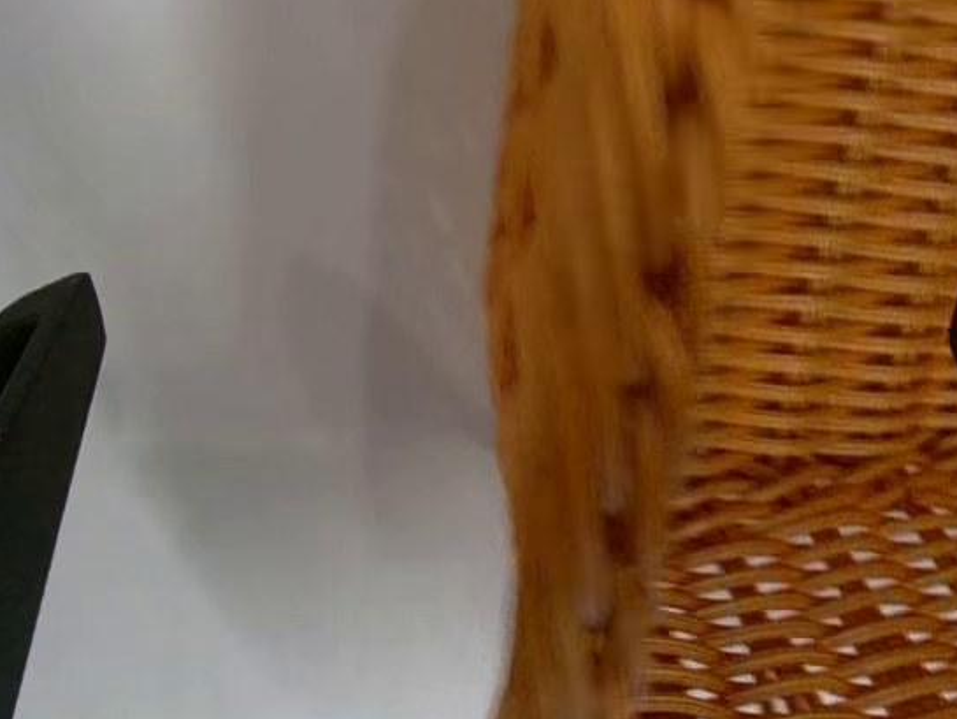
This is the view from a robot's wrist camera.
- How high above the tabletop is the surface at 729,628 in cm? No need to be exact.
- 3cm
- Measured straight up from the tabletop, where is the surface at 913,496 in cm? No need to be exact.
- 2cm
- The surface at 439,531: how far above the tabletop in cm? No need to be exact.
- 0cm
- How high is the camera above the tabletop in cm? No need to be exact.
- 17cm
